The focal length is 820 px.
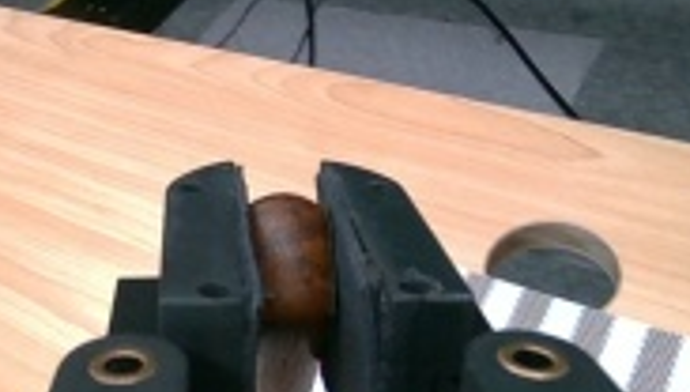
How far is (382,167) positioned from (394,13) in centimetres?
120.3

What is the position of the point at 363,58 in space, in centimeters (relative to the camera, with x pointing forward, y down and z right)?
(147.6, -24.5, 2.8)

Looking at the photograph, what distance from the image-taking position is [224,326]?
0.240 ft

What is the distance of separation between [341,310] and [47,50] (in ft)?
1.56

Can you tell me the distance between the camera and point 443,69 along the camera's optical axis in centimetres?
142.0

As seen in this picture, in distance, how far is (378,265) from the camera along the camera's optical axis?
8.4 centimetres

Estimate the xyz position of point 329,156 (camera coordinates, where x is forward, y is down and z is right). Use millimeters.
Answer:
(405, -20, -9)

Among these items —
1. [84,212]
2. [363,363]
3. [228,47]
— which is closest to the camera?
[363,363]

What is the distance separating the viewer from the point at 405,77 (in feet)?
4.68

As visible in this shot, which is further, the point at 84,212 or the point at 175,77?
the point at 175,77

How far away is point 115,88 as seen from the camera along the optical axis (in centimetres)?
47.2

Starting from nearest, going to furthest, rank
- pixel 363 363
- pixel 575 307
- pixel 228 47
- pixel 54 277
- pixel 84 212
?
pixel 363 363, pixel 575 307, pixel 54 277, pixel 84 212, pixel 228 47

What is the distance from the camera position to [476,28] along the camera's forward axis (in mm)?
1482

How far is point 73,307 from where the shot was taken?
0.37 metres

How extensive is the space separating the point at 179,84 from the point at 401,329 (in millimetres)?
405

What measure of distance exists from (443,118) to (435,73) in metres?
1.03

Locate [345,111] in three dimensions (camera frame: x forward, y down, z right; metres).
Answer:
(0.425, -0.044, -0.002)

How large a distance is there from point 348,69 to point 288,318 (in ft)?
4.55

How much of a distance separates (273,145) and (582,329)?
172mm

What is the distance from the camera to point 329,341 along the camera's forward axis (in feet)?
0.32

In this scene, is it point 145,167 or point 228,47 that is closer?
point 145,167

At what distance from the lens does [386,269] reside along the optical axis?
82mm
